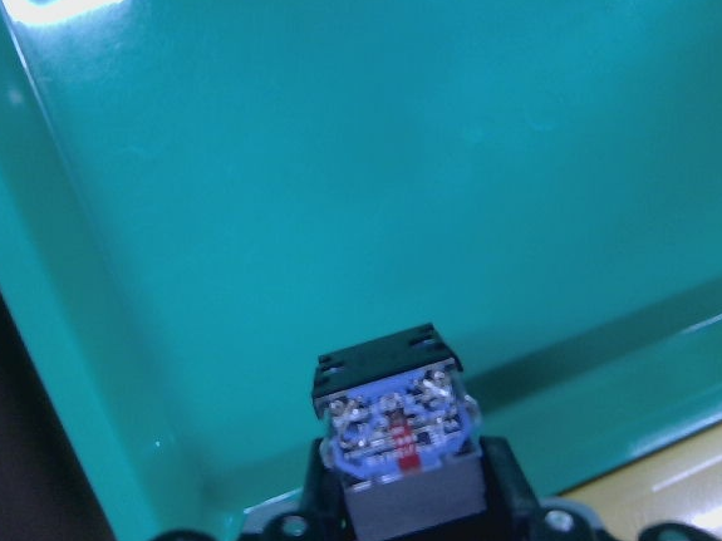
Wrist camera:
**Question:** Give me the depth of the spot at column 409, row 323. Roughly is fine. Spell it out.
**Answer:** Two hundred twenty-nine millimetres.

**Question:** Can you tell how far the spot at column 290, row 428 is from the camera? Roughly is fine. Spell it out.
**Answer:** Two hundred twenty-eight millimetres.

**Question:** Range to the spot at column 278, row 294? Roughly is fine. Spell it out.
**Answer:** Two hundred twenty millimetres.

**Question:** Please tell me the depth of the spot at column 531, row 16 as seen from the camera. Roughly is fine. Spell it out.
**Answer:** Two hundred seventeen millimetres.

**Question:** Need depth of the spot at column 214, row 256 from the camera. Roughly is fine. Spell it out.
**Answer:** Two hundred fifteen millimetres.

